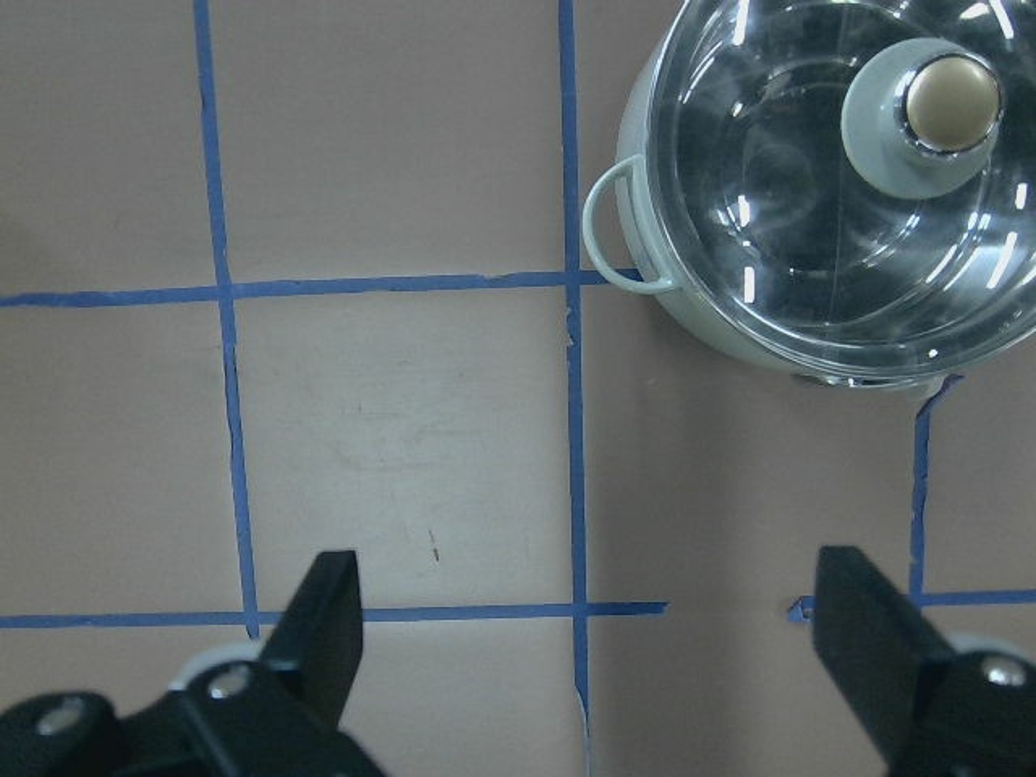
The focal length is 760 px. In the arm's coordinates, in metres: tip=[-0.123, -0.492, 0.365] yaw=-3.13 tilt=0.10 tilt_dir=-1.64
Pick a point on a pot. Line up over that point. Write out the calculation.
Pot: at (640, 243)
Going straight down, the gripper lands at: (556, 384)
Offset right in the image ≈ 0.045 m
Offset up in the image ≈ 0.087 m
Image right, in the arm's axes = (cos(yaw), sin(yaw)) = (cos(-3.13), sin(-3.13)) = (-1.000, -0.012)
Image up, in the arm's axes = (-sin(yaw), cos(yaw)) = (0.012, -1.000)
Move = offset right * image right + offset up * image up = 0.045 * (-1.000, -0.012) + 0.087 * (0.012, -1.000) = (-0.044, -0.088) m
Goal = tip + move = (-0.123, -0.492) + (-0.044, -0.088) = (-0.167, -0.580) m
Distance to move = sqrt((-0.044)^2 + (-0.088)^2) = 0.098 m
Lined up already (within 0.02 m)? 0.098 >= 0.02, so no
